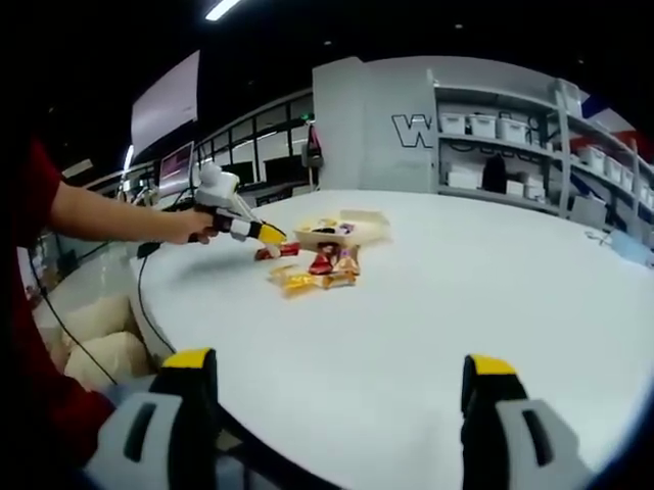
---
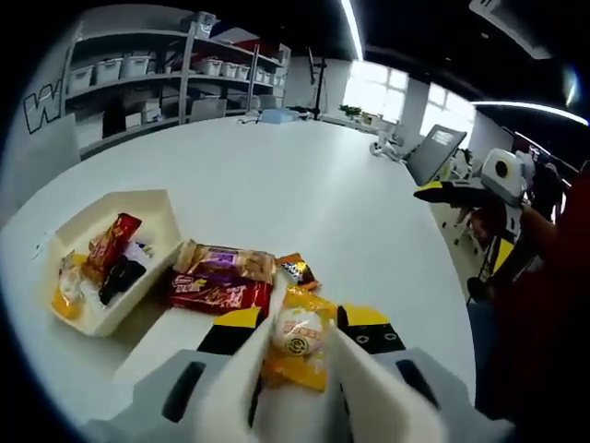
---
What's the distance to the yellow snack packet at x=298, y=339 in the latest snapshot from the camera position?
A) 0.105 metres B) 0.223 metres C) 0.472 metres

A

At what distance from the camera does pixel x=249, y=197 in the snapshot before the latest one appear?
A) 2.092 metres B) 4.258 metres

A

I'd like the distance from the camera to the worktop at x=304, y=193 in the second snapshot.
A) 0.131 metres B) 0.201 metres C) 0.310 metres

C

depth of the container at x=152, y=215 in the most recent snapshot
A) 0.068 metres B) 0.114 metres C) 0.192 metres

C

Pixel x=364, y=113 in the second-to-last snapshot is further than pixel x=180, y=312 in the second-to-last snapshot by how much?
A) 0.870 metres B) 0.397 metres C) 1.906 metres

C

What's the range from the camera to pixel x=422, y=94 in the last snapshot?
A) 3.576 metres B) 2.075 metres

A

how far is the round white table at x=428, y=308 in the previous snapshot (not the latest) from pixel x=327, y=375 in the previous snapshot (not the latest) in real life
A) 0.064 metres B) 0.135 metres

B

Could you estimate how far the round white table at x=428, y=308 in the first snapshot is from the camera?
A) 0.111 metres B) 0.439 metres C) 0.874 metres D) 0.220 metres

D

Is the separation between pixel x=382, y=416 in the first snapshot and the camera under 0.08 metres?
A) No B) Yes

A

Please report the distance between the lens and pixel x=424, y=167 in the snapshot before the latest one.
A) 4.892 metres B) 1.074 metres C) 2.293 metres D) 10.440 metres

B

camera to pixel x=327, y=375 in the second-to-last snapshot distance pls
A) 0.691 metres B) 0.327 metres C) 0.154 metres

C

